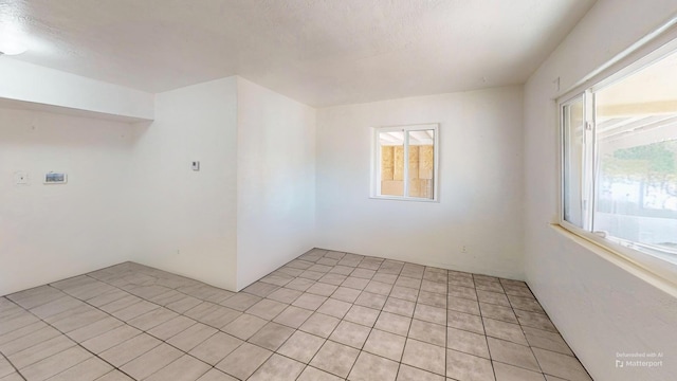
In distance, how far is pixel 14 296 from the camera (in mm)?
2770

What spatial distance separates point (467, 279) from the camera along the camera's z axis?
3.24m

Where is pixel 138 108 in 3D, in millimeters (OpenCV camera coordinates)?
(-2702, -1105, 3324)

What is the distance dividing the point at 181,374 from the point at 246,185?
1865mm

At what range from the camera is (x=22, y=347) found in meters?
1.97

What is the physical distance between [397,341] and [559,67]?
277 centimetres

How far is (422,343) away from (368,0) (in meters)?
2.57

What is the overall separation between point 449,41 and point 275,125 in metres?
2.33

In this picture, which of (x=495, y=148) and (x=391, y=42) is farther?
(x=495, y=148)

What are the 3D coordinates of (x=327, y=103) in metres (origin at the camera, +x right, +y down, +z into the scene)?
(-0.18, -1.44, 4.07)

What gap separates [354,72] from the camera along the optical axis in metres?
2.77

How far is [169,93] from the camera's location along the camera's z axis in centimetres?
334

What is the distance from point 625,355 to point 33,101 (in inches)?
204

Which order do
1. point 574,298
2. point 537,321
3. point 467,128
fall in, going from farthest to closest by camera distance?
point 467,128
point 537,321
point 574,298

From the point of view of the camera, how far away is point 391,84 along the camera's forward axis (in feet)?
10.3

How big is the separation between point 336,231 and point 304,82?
98.2 inches

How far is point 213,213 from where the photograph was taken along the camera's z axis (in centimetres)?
304

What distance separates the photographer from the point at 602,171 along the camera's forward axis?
68.5 inches

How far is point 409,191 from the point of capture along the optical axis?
154 inches

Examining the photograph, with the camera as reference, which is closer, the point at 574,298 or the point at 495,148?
the point at 574,298

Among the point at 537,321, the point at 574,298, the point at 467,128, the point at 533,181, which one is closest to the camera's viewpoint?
the point at 574,298

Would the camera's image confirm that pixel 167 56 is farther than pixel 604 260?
Yes

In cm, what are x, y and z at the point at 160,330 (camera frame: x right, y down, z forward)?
(-159, 125, 220)
